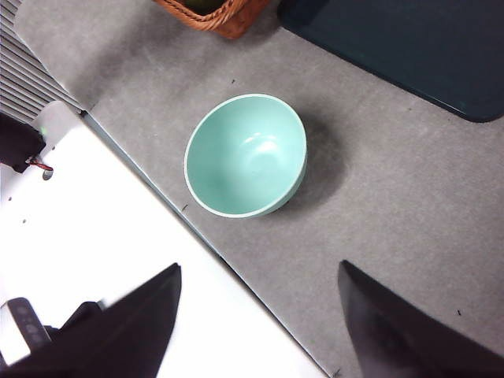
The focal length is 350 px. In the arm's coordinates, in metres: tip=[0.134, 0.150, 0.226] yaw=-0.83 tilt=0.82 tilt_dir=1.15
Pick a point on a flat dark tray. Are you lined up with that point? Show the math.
Flat dark tray: at (409, 48)
Where the gripper would land if lowered straight down: (352, 305)
Error right in the image: about 0.077 m
Error up in the image: about 0.236 m
Image right, in the arm's axes = (cos(yaw), sin(yaw)) = (cos(-0.83), sin(-0.83)) = (0.675, -0.738)
Image up, in the arm's axes = (-sin(yaw), cos(yaw)) = (0.738, 0.675)
Move = error right * image right + error up * image up = 0.077 * (0.675, -0.738) + 0.236 * (0.738, 0.675) = (0.226, 0.102) m
Goal = tip + move = (0.134, 0.150) + (0.226, 0.102) = (0.360, 0.252) m
Distance to move = sqrt(0.226^2 + 0.102^2) = 0.248 m
Lined up (within 0.02 m)? 0.248 >= 0.02, so no
